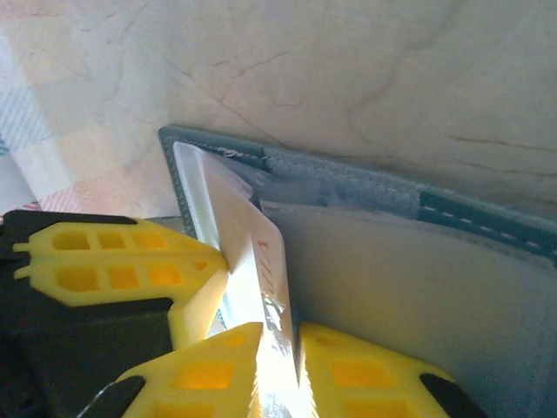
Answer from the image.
Operator: Give me the range from the camera to the spot at pixel x=24, y=16. Report lengths in cm. A rough figure will do.
Robot: 18
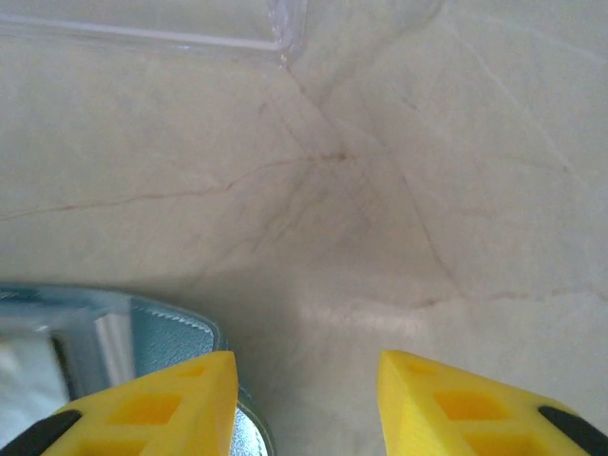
Operator: Give me the range from the camera to the spot at pixel x=268, y=322. Report lengths in cm. A rough figure will do.
Robot: 13
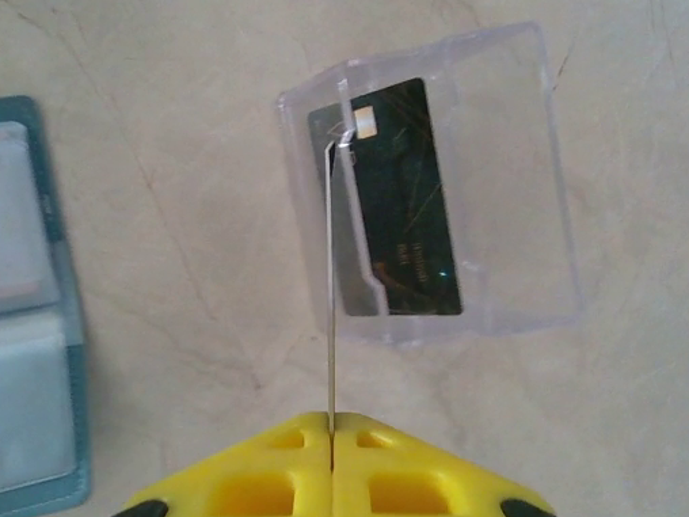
Operator: Give me the range from the camera to the spot at pixel x=163, y=444. Report lengths in cm. A rough figure will do.
Robot: 22
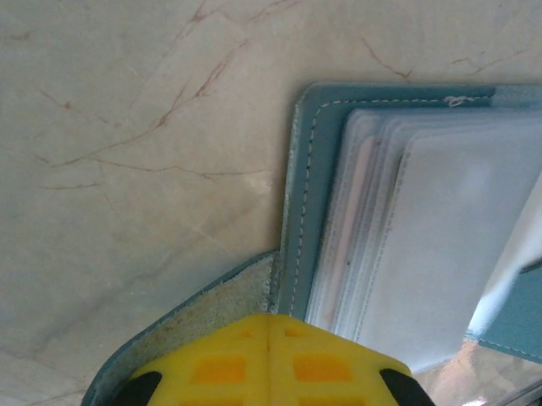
Operator: Give me the range from the camera to the spot at pixel x=473, y=237. Report lengths in cm. A rough figure will do.
Robot: 10
